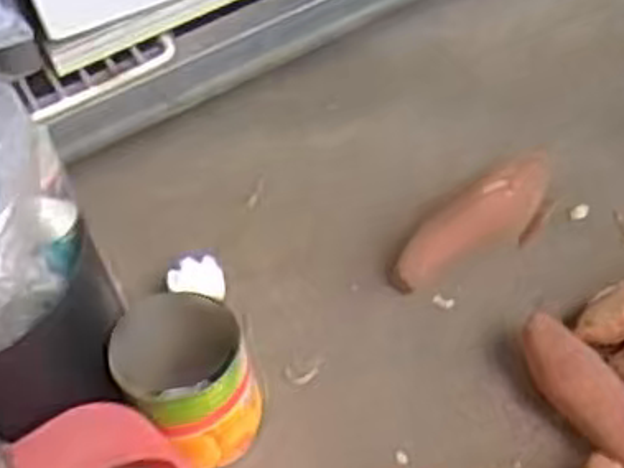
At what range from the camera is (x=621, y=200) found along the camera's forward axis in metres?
1.005

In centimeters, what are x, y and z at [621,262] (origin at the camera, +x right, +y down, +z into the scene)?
(27.9, 2.6, 95.8)

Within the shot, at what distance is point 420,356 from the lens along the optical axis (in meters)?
0.927

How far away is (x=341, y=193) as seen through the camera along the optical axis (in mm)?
1078

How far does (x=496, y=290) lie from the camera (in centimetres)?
95.1

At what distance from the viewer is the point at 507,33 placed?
1.175 m

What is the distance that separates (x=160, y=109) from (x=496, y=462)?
435 millimetres

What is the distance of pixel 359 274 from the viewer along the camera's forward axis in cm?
100.7

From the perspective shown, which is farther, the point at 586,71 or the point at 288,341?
the point at 586,71

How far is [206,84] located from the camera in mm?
1006

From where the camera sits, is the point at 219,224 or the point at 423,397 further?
the point at 219,224

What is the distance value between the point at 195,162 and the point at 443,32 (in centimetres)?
31.5

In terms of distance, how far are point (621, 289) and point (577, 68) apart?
1.052 ft

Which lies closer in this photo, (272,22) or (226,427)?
(226,427)

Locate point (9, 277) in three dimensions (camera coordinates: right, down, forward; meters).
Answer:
(-0.200, 0.029, 0.731)

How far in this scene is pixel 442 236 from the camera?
97.0 cm

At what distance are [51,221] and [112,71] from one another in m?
0.201

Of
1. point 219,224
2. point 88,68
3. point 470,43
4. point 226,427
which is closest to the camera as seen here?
point 226,427

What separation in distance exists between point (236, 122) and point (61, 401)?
0.417 metres

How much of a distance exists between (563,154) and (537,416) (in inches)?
11.43

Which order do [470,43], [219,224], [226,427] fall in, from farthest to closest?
[470,43], [219,224], [226,427]

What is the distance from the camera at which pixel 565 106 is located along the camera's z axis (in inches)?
42.84

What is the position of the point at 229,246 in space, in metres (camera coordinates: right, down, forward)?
(-0.079, 0.012, 1.049)
